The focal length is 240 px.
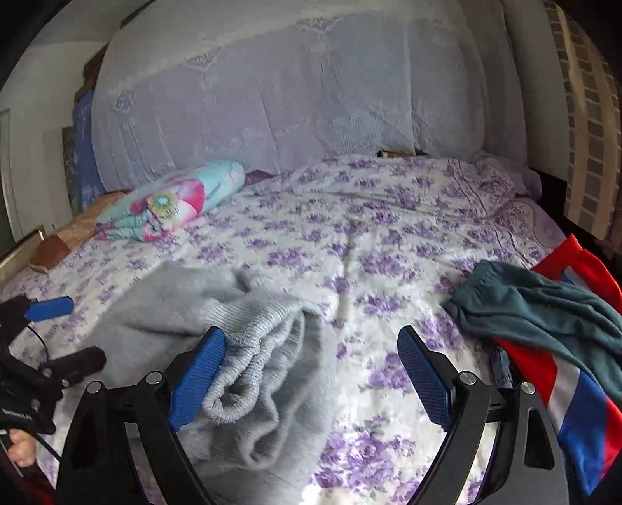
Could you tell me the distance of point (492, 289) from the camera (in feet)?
0.741

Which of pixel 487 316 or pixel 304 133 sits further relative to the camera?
pixel 304 133

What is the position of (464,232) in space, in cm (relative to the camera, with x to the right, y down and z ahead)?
(32.1, -6.8, 43.1)

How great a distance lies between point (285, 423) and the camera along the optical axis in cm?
13.2

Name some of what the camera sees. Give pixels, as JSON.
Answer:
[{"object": "pale lace-covered headboard", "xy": [292, 86]}, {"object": "ribbed grey cuffs", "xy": [253, 350]}]

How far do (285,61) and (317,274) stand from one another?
71.8 cm

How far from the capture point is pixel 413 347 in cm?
9.1

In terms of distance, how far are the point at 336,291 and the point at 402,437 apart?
0.206 meters

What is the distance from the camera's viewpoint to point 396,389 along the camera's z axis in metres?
0.183

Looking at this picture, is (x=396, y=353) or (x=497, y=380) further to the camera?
(x=396, y=353)

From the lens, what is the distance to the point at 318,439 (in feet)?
0.423

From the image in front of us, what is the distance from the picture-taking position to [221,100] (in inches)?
26.23

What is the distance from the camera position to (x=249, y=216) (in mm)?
608

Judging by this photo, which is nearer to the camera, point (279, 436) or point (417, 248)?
point (279, 436)

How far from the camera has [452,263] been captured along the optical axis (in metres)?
0.337

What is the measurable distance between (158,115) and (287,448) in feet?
3.655

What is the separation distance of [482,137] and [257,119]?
2.451 feet

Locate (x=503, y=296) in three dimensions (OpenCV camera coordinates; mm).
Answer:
(224, 37, 213)
